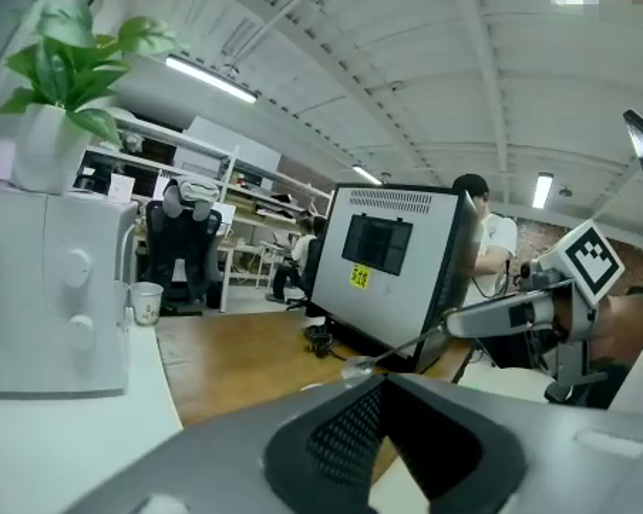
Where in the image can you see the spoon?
(406, 346)

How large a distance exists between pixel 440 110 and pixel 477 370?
3208mm

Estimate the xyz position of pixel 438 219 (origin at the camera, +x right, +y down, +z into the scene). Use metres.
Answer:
(0.261, -0.089, 0.437)

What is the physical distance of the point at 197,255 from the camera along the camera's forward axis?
157.5 centimetres

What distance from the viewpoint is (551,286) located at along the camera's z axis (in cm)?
12.9

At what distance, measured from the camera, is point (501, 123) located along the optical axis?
1.614 m

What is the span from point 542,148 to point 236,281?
490.0 centimetres

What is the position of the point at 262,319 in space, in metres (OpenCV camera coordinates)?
(-0.197, 0.200, 0.699)

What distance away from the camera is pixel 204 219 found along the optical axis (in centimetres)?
143.4

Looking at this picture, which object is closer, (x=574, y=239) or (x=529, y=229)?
(x=574, y=239)

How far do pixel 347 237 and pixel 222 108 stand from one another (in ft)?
12.837

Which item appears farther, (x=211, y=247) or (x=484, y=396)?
(x=211, y=247)

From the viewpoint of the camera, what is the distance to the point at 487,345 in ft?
0.596

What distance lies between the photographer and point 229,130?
3693mm

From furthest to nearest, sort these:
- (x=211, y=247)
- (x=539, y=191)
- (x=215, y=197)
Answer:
1. (x=539, y=191)
2. (x=211, y=247)
3. (x=215, y=197)

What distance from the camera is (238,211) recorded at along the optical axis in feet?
10.507

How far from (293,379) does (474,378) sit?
2283 millimetres

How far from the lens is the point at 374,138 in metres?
3.363
